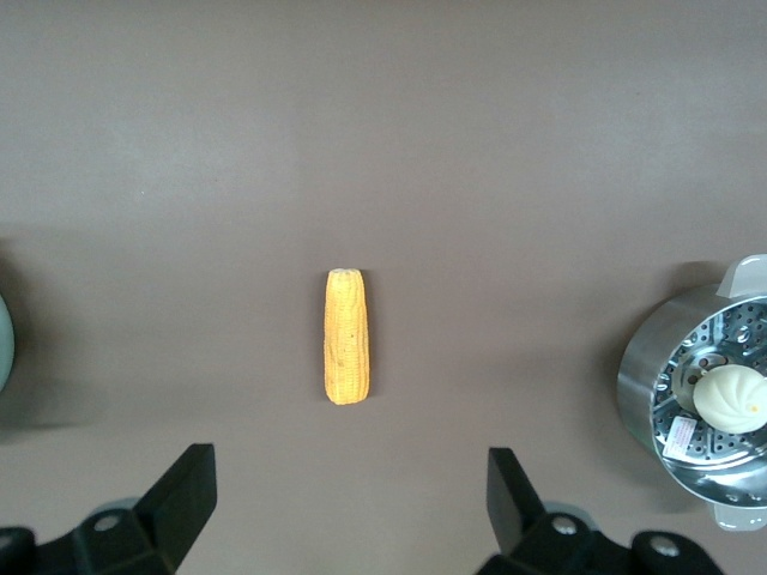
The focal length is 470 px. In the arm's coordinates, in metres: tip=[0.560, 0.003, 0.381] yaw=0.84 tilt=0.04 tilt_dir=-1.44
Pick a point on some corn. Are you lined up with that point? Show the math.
Corn: pixel (348, 353)
Going straight down, the gripper lands at: (382, 292)
Error right in the picture ≈ -0.037 m
Error up in the picture ≈ -0.062 m
Picture right, in the arm's axes = (cos(yaw), sin(yaw)) = (cos(0.84), sin(0.84)) = (0.667, 0.745)
Picture up, in the arm's axes = (-sin(yaw), cos(yaw)) = (-0.745, 0.667)
Move = error right × picture right + error up × picture up = -0.037 × (0.667, 0.745) + (-0.062) × (-0.745, 0.667) = (0.022, -0.069) m
Goal = tip + move = (0.560, 0.003) + (0.022, -0.069) = (0.582, -0.066) m
Distance to move = √(0.022² + (-0.069)²) = 0.072 m
Lined up (within 0.02 m)? 0.072 ≥ 0.02, so no
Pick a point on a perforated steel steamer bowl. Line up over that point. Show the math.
Perforated steel steamer bowl: pixel (666, 346)
Going straight down, the gripper lands at: (382, 292)
Error right in the picture ≈ 0.297 m
Error up in the picture ≈ -0.050 m
Picture right, in the arm's axes = (cos(yaw), sin(yaw)) = (cos(0.84), sin(0.84)) = (0.667, 0.745)
Picture up, in the arm's axes = (-sin(yaw), cos(yaw)) = (-0.745, 0.667)
Move = error right × picture right + error up × picture up = 0.297 × (0.667, 0.745) + (-0.050) × (-0.745, 0.667) = (0.235, 0.188) m
Goal = tip + move = (0.560, 0.003) + (0.235, 0.188) = (0.795, 0.191) m
Distance to move = √(0.235² + 0.188²) = 0.301 m
Already lined up (within 0.02 m)? 0.301 ≥ 0.02, so no
